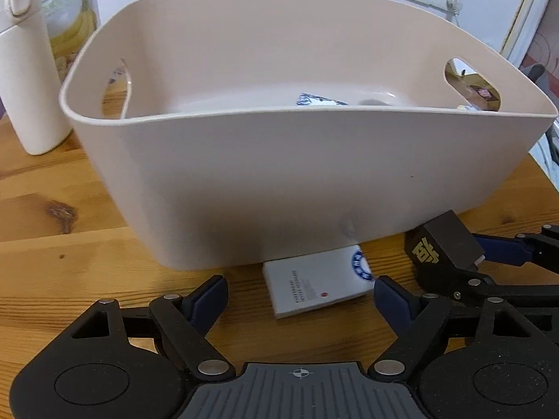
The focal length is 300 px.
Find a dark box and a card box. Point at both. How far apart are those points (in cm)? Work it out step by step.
Dark box: pixel (443, 247), depth ≈ 16.3 cm
Card box: pixel (319, 279), depth ≈ 16.3 cm
Offset in the image plane ≈ 7.6 cm
Depth offset = 16.3 − 16.3 = 0.0 cm
Distance = √(offset in the image plane² + depth offset²) = √(7.6² + 0.0²) = 7.6 cm
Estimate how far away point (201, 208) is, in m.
0.11
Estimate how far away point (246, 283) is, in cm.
17.0
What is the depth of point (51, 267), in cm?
15.0
